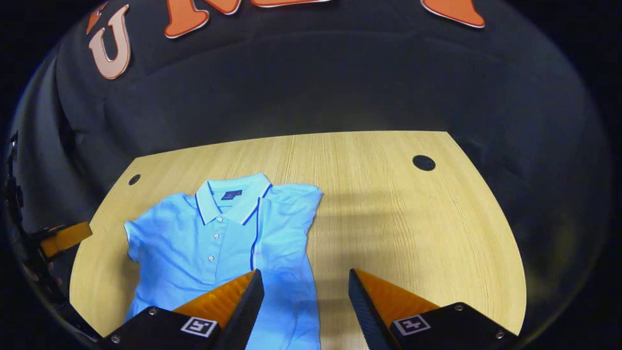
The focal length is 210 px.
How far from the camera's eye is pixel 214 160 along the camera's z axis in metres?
0.489

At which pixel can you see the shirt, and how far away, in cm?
(212, 244), 30.6 cm

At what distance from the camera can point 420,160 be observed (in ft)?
1.333

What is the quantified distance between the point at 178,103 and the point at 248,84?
203mm

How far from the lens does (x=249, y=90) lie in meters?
0.402

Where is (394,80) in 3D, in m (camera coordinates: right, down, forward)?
(0.176, -0.225, 0.366)

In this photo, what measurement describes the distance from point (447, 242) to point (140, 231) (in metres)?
0.606

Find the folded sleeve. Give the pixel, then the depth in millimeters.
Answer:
[282,232], 298 millimeters

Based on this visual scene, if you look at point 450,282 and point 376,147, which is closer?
point 450,282

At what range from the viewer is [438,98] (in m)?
0.386

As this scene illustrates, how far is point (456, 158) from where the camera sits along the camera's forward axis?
401mm

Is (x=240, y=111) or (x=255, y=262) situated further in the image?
(x=240, y=111)

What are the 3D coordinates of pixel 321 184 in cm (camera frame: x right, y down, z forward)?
(1.9, 2.0, 38.6)

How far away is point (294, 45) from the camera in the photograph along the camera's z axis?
311 millimetres

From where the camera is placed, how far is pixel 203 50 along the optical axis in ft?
0.988

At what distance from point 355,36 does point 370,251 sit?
412mm

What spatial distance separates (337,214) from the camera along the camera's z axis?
0.332 meters

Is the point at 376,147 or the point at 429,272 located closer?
the point at 429,272

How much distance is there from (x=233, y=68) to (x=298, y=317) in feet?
1.642
